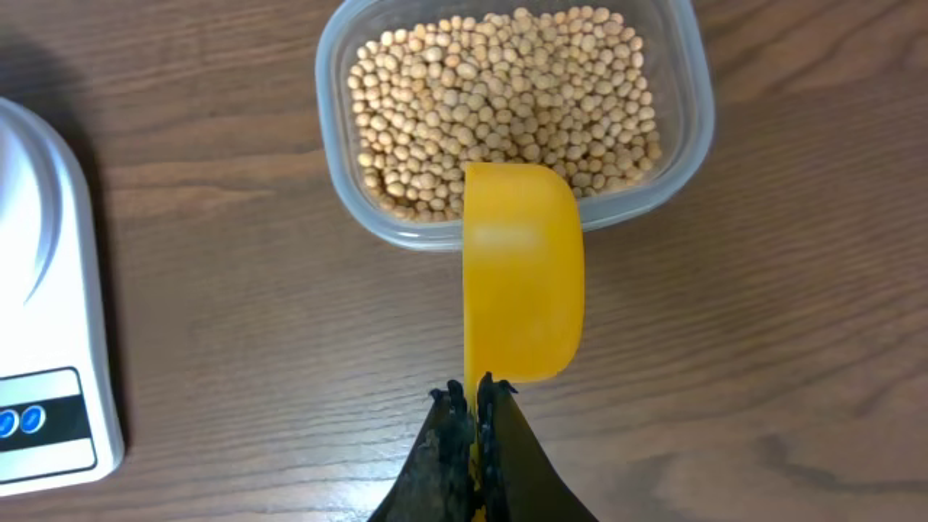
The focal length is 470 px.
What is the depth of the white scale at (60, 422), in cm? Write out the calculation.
True span ≈ 18.3 cm
Edge pixels: (62, 141), (62, 486)
Span in pixels = 486 - 141 = 345 px
Distance from the camera = focal length × true span / span in pixels = 470 × 18.3 / 345 = 24.9 cm
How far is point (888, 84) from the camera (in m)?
0.262
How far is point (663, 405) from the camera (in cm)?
25.2
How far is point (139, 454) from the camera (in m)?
0.257
